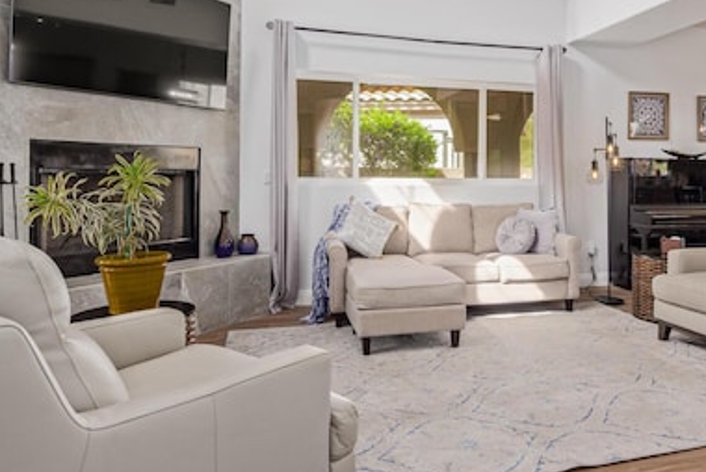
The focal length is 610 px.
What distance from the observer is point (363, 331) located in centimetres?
395

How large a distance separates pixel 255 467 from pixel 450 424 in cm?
137

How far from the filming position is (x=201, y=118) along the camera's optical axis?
5.08m

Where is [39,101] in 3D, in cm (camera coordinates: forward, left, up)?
(412, 195, 87)

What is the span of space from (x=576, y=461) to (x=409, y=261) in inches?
97.6

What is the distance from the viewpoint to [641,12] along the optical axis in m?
4.50

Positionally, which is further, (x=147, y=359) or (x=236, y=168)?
(x=236, y=168)

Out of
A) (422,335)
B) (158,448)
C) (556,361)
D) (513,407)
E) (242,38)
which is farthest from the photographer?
(242,38)

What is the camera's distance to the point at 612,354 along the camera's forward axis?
3741mm

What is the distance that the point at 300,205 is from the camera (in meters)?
5.58

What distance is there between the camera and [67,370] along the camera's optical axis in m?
1.49

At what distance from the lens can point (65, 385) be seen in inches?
58.5

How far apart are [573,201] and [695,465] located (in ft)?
13.1

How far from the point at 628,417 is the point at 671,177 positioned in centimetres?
376

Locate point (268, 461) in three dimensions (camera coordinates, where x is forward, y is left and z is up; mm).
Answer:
(1703, 208, -581)

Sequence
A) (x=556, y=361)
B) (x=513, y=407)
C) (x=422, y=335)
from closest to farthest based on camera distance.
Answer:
(x=513, y=407) < (x=556, y=361) < (x=422, y=335)

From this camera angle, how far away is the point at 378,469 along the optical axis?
2451 mm

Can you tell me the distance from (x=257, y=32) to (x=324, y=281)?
2.28 m

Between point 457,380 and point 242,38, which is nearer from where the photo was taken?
point 457,380

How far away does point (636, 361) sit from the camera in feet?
11.7

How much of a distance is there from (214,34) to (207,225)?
1548mm

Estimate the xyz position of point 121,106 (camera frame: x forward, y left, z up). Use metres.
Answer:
(4.57, 1.63, 0.94)

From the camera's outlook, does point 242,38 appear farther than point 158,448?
Yes
